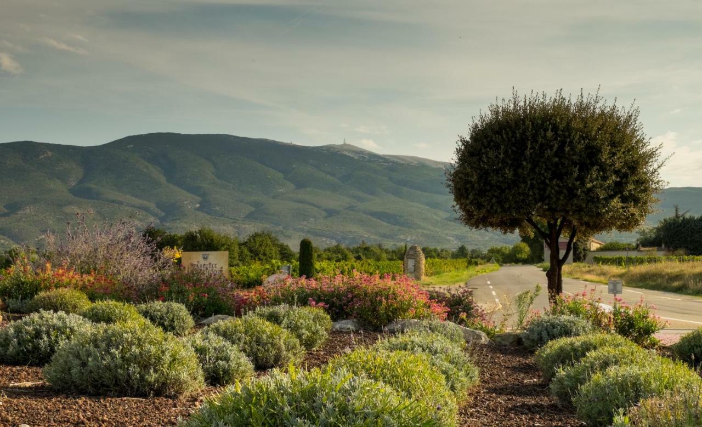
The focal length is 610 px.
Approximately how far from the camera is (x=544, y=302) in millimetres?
20297

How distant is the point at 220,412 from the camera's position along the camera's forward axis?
3266 millimetres

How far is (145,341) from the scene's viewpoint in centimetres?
579

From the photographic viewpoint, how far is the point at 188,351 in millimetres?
5836

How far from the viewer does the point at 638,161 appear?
1366 cm

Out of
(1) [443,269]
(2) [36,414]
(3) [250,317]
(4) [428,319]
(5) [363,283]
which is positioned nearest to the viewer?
(2) [36,414]

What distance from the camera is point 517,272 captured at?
47.2 metres

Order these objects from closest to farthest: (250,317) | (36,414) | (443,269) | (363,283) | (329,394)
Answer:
(329,394) < (36,414) < (250,317) < (363,283) < (443,269)

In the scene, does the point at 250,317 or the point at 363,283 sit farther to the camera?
the point at 363,283

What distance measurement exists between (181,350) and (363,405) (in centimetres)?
299

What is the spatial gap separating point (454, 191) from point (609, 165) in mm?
3522

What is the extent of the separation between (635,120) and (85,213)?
15.4m

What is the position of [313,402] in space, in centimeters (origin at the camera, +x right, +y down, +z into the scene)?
(-20, 103, 331)

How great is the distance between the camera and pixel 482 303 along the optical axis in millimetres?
19750

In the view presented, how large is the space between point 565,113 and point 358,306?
683cm

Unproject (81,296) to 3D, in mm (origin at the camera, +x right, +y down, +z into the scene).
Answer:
(-4743, 1460, 10734)

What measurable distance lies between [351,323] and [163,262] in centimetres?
970

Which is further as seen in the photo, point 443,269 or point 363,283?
point 443,269

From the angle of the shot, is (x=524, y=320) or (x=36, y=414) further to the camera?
(x=524, y=320)

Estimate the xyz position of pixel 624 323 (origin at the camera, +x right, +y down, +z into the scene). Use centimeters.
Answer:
(432, 174, 960)

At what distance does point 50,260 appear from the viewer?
15.4 m

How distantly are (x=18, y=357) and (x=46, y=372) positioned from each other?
5.69 feet

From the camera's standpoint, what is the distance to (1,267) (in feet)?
85.8
